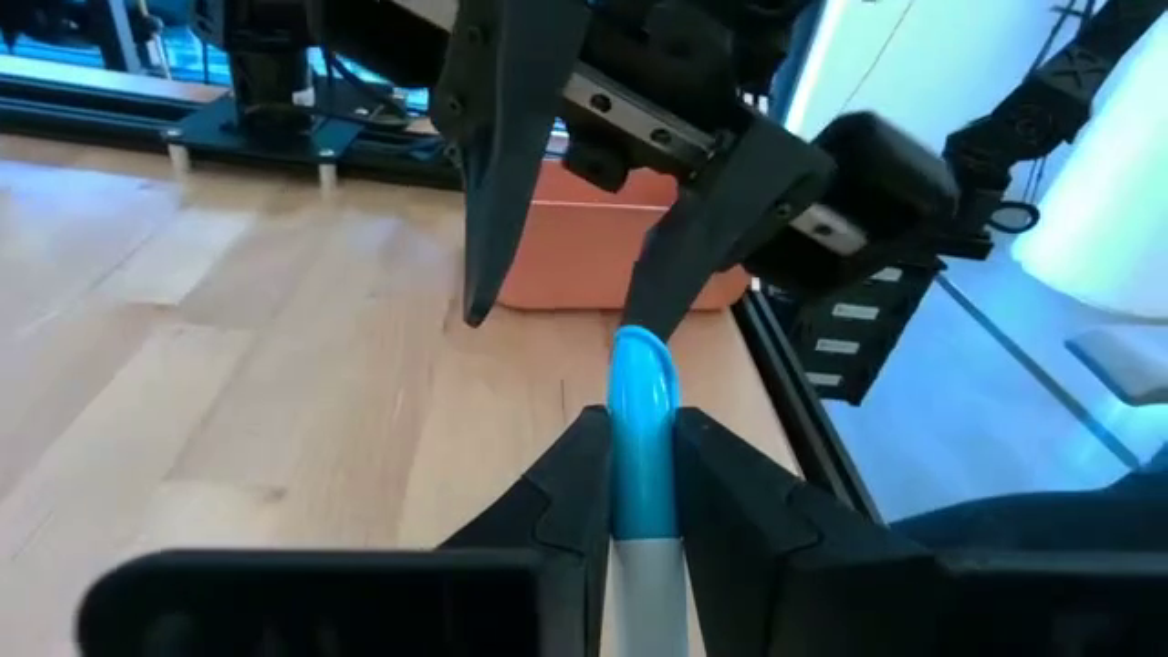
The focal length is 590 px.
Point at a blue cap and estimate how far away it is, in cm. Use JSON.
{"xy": [643, 375], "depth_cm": 10.5}
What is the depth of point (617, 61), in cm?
16.1
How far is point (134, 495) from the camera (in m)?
0.23
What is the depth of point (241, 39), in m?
0.41
